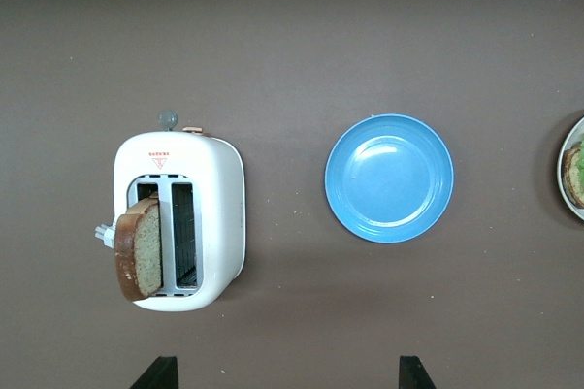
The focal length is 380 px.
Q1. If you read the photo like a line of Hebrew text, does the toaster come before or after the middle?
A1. After.

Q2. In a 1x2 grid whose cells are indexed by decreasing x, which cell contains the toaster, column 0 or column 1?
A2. Column 1.

